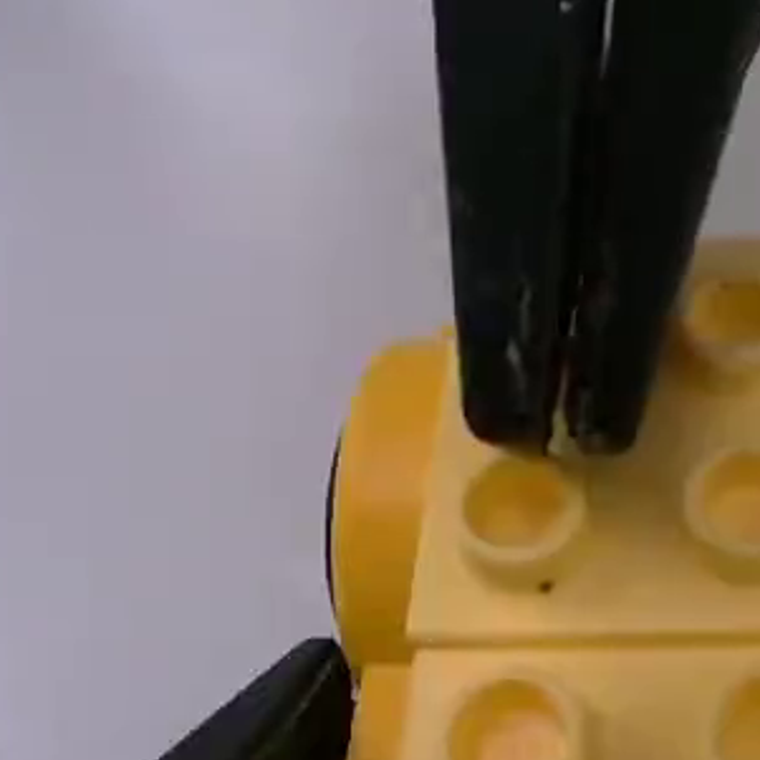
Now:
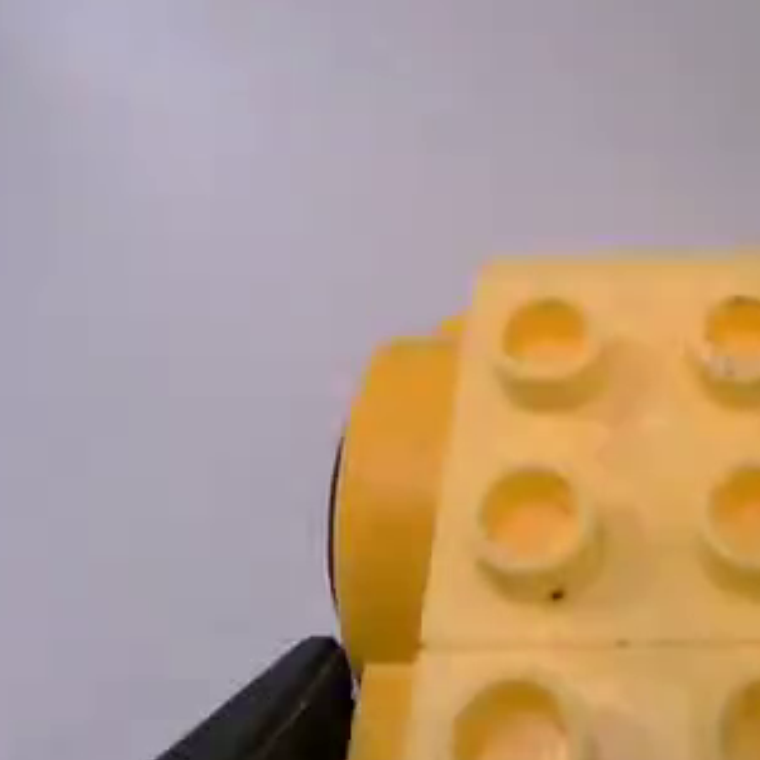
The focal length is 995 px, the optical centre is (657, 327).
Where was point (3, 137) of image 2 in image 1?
[159, 176]
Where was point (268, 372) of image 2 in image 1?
hidden
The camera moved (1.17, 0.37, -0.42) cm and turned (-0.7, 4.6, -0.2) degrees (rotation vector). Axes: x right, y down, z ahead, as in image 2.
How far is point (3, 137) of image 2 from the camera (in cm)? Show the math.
Same point in image 1: (159, 176)
Lens distortion: too large to triangulate
Depth: about 16.2 cm
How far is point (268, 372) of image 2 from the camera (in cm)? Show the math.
Same point in image 1: hidden, so can't triangulate
Depth: about 13.4 cm
